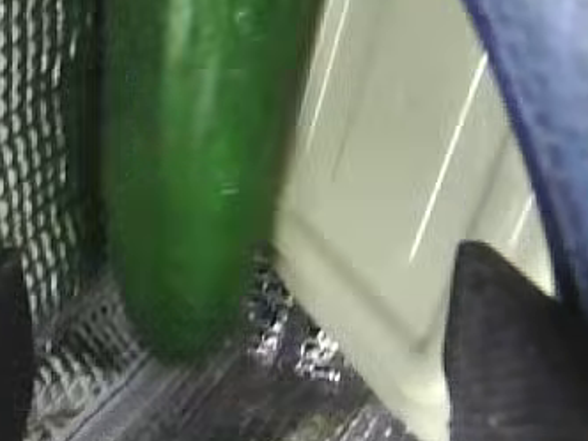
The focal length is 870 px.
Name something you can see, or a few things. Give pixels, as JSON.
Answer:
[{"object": "dark green cucumber", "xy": [204, 46]}, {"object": "lunch box", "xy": [410, 172]}]

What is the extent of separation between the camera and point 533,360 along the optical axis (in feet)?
0.30

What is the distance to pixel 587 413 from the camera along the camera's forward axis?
3.26 inches

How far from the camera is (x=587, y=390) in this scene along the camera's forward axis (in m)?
0.09

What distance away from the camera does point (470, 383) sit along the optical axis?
112 millimetres

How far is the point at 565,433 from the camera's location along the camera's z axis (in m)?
0.09
